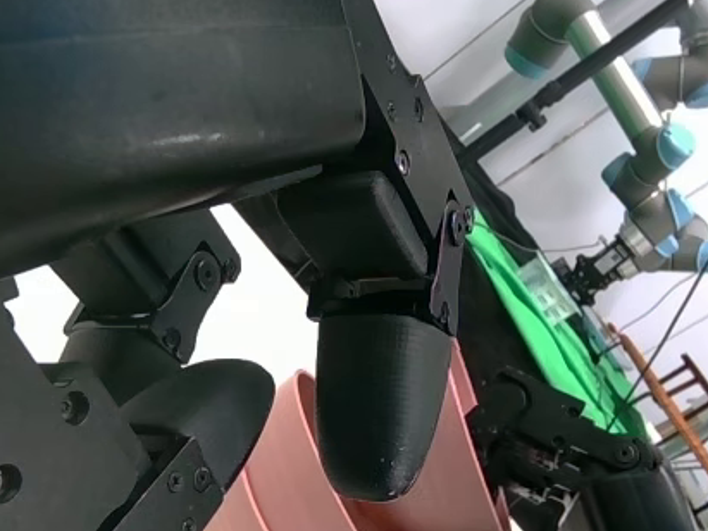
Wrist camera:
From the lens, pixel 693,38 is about 1.71 metres away.
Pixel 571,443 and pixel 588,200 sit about 1.71 metres from each other.
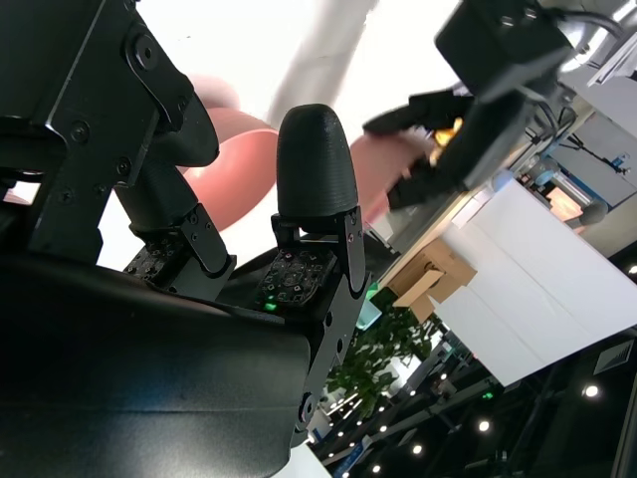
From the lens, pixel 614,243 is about 3.44 metres away.
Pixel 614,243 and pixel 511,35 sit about 4.08 metres from each other.
